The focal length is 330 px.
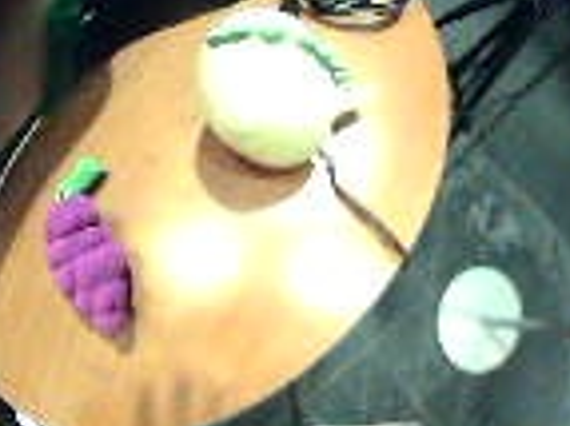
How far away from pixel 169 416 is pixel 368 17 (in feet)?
1.64

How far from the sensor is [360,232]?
12.53 inches

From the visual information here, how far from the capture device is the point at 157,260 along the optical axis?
1.017 feet

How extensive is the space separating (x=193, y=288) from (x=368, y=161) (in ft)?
0.70

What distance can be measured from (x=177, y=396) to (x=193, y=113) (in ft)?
0.91

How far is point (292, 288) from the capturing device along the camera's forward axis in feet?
1.00

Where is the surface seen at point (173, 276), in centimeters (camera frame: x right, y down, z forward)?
(-11.0, 5.5, 30.7)

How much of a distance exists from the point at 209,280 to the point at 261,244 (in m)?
0.06

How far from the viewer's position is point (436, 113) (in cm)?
35.1

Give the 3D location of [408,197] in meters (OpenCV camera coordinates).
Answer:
(0.128, -0.019, 0.328)

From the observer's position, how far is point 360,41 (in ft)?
1.20

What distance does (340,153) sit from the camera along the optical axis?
33.5 centimetres

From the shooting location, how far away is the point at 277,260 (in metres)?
0.31

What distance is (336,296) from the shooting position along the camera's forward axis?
0.30m

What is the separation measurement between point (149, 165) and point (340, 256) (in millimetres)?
218

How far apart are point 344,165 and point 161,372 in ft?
0.89

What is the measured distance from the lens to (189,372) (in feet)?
0.94

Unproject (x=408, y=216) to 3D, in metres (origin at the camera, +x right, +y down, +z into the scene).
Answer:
(0.127, 0.002, 0.324)
